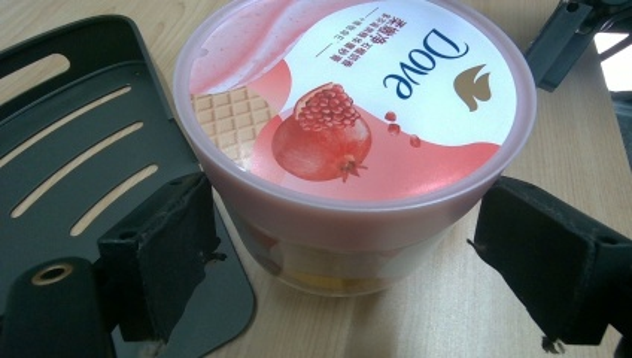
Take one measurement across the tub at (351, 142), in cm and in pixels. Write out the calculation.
Real size ≈ 6.8 cm
Edges: (194, 148), (520, 148)
Apparent size = 520 - 194 = 326 px
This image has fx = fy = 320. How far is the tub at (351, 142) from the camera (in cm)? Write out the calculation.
Depth = focal length * real size / apparent size = 320 * 6.8 / 326 = 6.7 cm
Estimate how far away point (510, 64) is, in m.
0.079
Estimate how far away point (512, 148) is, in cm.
6.7
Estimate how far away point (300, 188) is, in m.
0.062
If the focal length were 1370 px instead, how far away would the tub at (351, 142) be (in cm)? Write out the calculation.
Depth = focal length * real size / apparent size = 1370 * 6.8 / 326 = 28.6 cm
